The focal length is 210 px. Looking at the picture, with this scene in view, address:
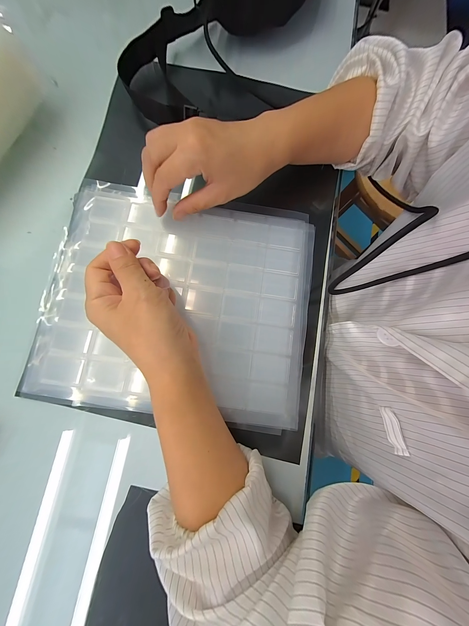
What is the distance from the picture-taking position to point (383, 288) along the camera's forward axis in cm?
22.0

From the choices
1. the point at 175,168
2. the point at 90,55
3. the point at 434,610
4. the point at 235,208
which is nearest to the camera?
the point at 434,610

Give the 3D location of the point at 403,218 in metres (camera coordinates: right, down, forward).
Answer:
(0.203, -0.113, 0.246)

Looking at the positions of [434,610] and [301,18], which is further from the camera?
[301,18]

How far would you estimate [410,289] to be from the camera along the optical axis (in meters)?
0.195

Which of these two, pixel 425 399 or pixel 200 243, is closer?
pixel 425 399

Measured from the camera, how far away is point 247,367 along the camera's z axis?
0.218 m

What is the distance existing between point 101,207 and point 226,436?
0.930 ft

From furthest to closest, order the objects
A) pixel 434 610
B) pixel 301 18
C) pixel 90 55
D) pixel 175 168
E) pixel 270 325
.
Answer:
pixel 90 55, pixel 301 18, pixel 270 325, pixel 175 168, pixel 434 610

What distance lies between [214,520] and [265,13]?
0.584 meters

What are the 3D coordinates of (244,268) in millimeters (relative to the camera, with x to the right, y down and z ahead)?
(11, -51, 238)

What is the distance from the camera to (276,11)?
0.293m

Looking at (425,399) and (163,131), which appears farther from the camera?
(163,131)

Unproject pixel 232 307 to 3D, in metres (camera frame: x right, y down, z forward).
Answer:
(-0.002, -0.007, 0.230)

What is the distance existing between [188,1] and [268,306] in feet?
2.560

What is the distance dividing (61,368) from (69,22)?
1.100 metres

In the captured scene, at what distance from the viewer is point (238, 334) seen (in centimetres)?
22.5

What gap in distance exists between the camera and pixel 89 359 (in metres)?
0.214

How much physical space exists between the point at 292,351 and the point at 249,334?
0.164 feet

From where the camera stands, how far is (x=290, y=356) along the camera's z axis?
22.4cm

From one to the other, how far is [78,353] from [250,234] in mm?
229

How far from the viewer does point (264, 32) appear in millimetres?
309

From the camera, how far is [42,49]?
660 millimetres
